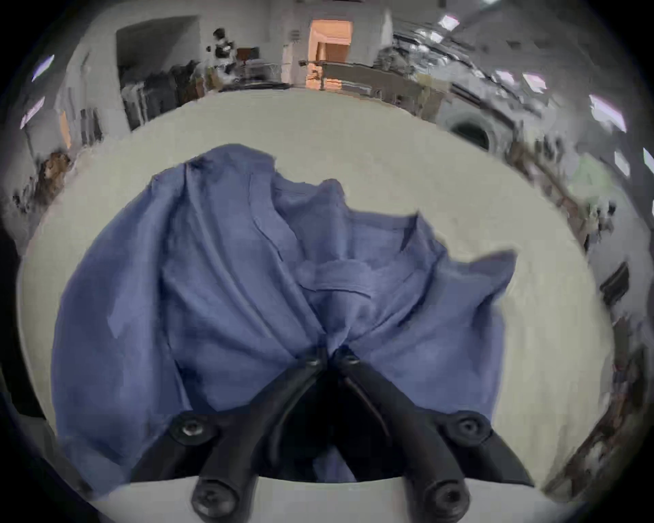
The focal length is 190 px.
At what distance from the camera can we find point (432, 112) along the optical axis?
3.124ft

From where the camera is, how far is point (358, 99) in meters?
0.611
